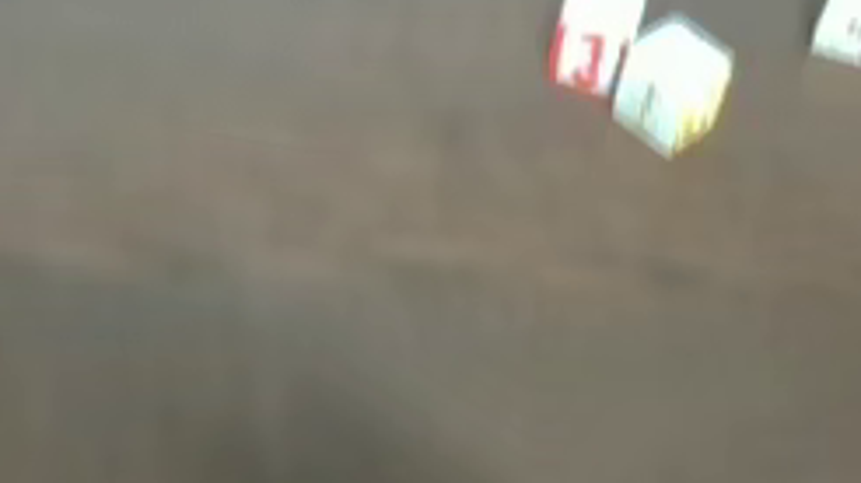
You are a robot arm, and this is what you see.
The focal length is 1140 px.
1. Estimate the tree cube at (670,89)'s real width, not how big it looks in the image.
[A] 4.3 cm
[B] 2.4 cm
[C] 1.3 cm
A
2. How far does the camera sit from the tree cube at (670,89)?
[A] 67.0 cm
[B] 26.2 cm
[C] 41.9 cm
C
